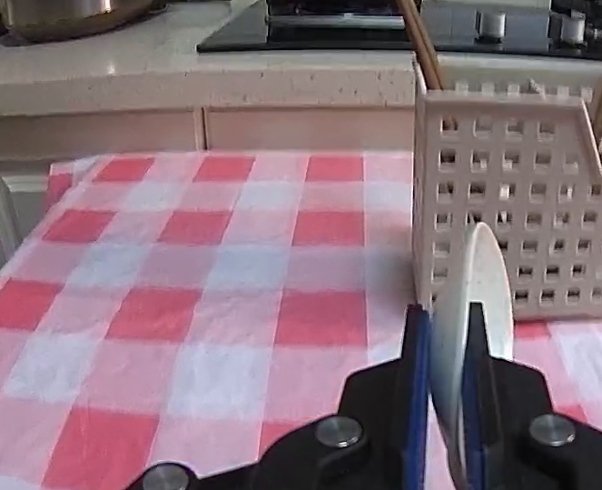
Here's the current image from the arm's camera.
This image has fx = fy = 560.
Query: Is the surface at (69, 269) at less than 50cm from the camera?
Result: yes
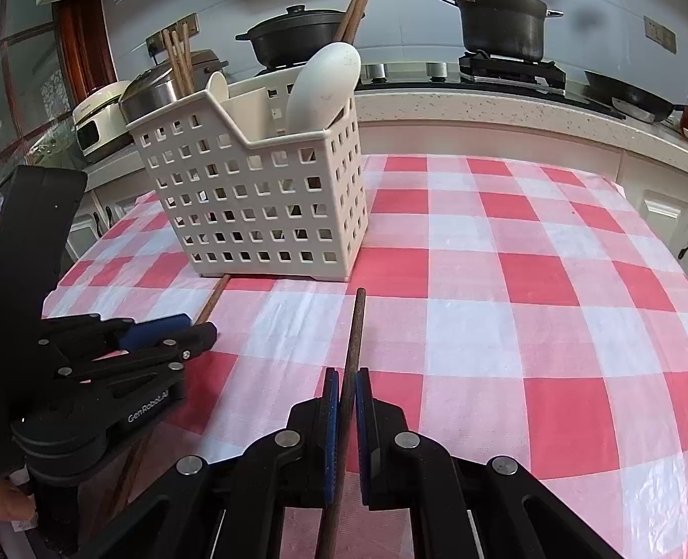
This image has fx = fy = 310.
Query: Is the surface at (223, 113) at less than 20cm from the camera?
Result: yes
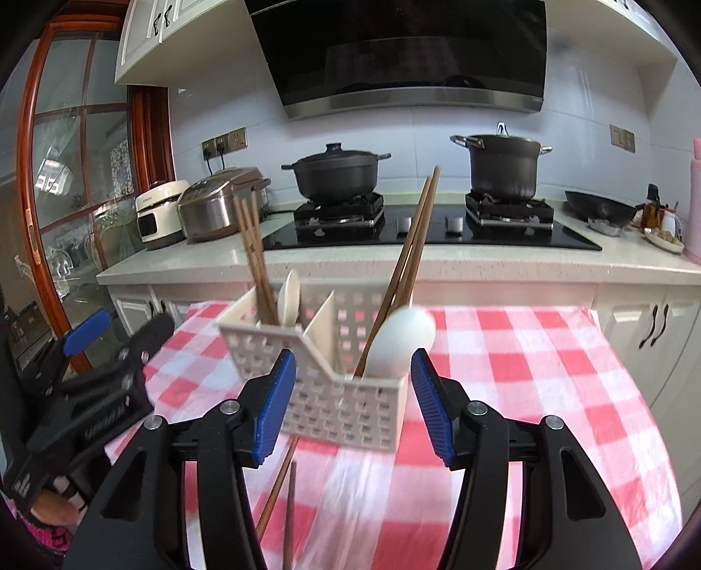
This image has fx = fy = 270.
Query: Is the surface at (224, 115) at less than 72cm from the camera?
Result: no
